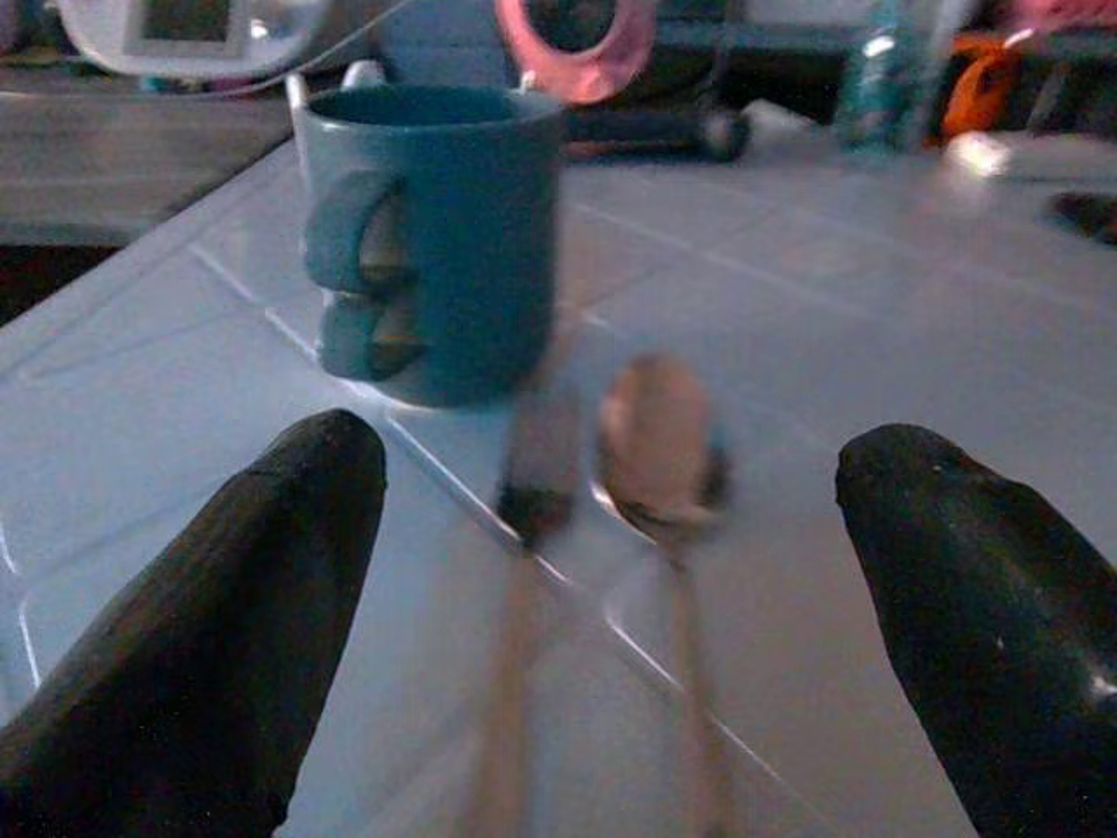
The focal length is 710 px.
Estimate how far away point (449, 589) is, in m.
0.166
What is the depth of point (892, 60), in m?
0.541
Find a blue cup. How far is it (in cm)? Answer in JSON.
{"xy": [431, 182], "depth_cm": 18.7}
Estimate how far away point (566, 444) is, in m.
0.215
